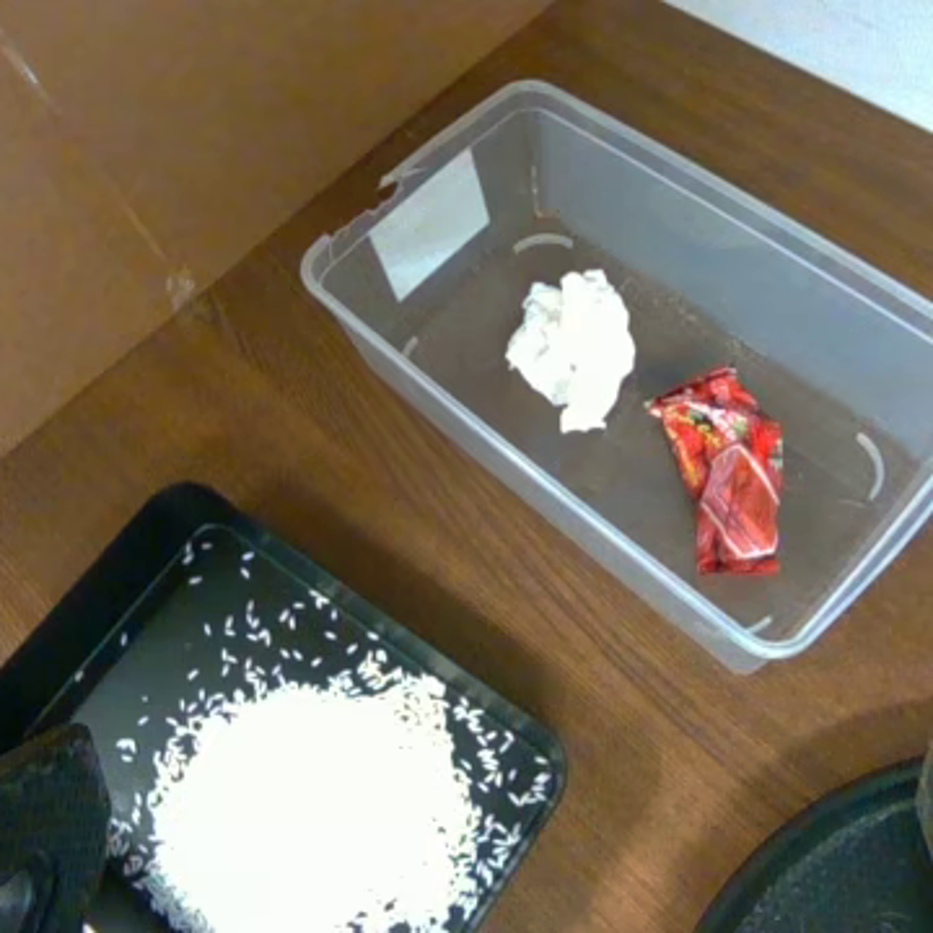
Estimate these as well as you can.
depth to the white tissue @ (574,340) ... 48.4 cm
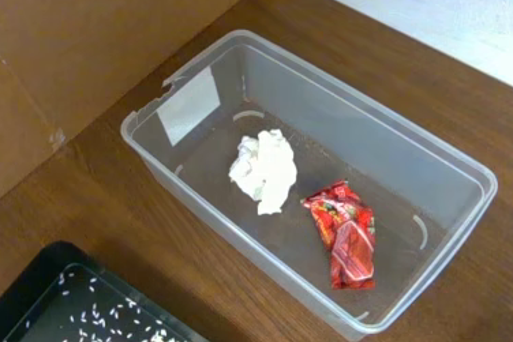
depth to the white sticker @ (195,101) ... 50.1 cm
